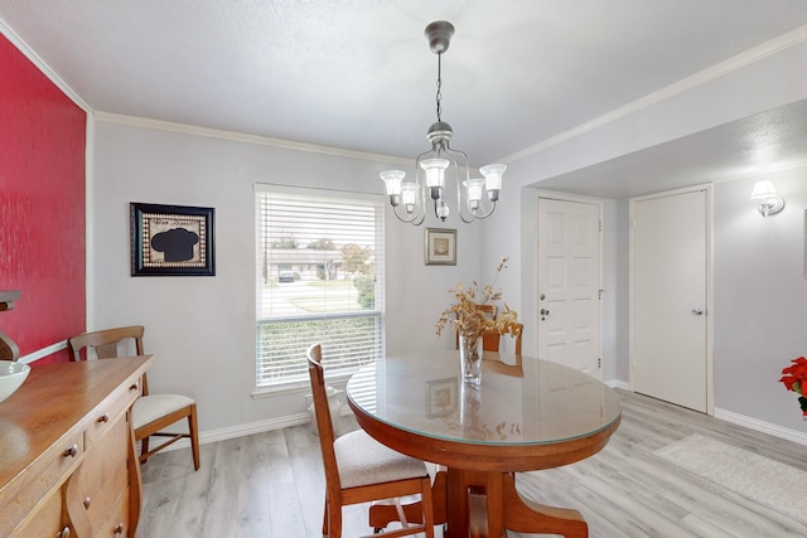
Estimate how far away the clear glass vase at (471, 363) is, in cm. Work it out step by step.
Opposite edges: (470, 335), (470, 384)
Real size ~ 24.1 cm
Size in the image = 384 - 335 = 49 px
Focal length ~ 360 px
Distance from the camera = focal length * real size / size in the image = 360 * 24.1 / 49 = 177.1 cm
